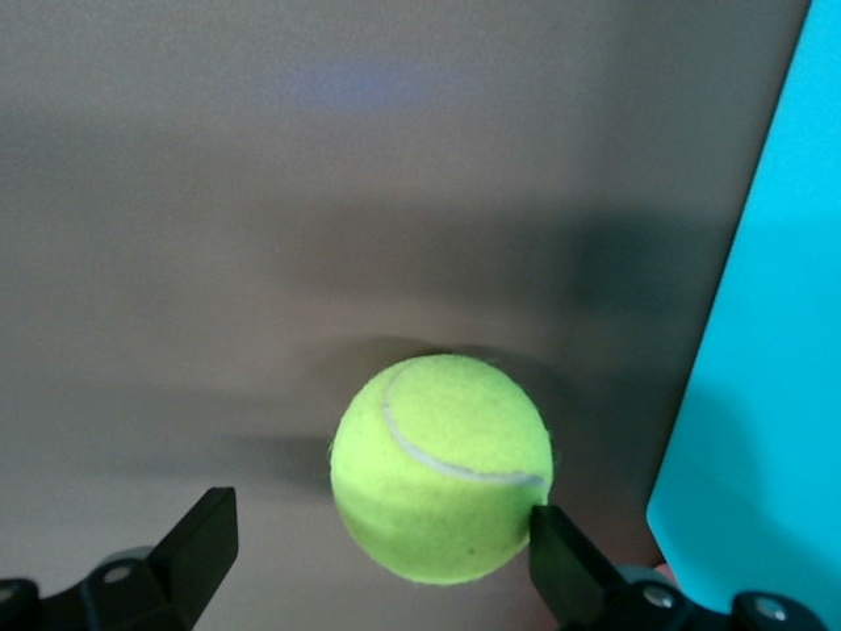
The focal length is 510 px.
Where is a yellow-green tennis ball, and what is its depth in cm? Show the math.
Pixel: (442, 452)
Opposite edges: (391, 570), (489, 366)
Apparent size = √((489 - 391)² + (570 - 366)²) = 226 px
Actual size ≈ 6.3 cm
Distance = focal length · actual size / apparent size = 510 · 6.3 / 226 = 14.2 cm
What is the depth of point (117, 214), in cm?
14.6
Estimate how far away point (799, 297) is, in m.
0.14
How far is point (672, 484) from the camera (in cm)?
18.8
